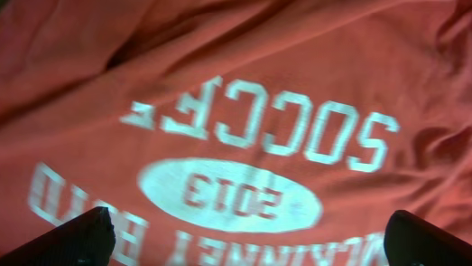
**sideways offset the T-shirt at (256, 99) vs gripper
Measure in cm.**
Best guess: 0.5 cm to the right.

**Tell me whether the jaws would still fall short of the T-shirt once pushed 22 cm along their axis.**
no

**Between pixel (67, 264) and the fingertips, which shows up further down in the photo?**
In the photo, pixel (67, 264) appears further down.

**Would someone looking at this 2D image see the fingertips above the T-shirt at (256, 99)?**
No.

